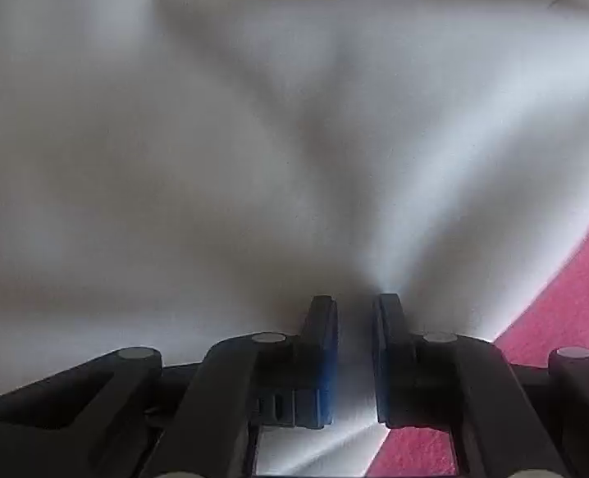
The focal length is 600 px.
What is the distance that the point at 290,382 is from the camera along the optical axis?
93 millimetres

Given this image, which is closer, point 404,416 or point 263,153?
point 404,416

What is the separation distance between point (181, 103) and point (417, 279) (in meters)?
0.088

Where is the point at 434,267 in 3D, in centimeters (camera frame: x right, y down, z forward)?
(3.6, 0.8, 15.5)

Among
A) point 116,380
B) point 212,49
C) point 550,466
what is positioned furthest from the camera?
point 212,49

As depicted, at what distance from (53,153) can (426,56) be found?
122 mm

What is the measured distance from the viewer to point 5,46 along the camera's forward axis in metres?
0.201

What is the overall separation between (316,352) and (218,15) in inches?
5.39

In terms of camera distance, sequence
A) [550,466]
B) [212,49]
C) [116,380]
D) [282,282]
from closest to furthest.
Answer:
[550,466], [116,380], [282,282], [212,49]

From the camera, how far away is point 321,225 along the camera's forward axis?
0.165 meters

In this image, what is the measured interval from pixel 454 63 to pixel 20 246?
14.5 centimetres

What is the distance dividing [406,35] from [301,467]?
122mm

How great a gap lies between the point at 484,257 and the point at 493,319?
0.65 inches

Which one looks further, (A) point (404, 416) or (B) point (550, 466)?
(A) point (404, 416)

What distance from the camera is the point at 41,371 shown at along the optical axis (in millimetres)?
168

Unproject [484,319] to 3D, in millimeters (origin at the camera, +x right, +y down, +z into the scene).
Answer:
(47, 21, 147)

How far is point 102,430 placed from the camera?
0.231ft

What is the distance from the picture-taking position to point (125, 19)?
7.71 inches

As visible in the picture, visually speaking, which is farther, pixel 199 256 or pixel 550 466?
pixel 199 256

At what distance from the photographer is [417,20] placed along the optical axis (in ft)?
0.559

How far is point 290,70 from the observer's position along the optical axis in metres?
0.183

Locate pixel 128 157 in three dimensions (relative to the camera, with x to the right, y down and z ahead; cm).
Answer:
(-5.1, -2.4, 18.1)

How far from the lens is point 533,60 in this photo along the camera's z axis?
0.161 metres
